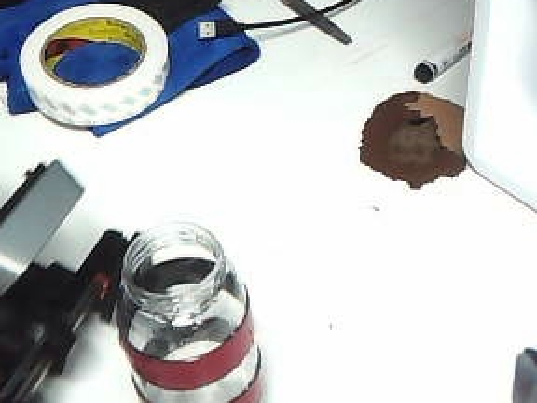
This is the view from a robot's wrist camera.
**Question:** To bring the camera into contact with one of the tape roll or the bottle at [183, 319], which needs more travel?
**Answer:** the tape roll

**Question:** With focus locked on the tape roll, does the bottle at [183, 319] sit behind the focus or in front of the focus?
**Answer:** in front of the focus

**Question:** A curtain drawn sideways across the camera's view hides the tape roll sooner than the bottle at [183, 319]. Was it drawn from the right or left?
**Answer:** left

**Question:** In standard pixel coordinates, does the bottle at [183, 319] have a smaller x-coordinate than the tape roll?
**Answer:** no

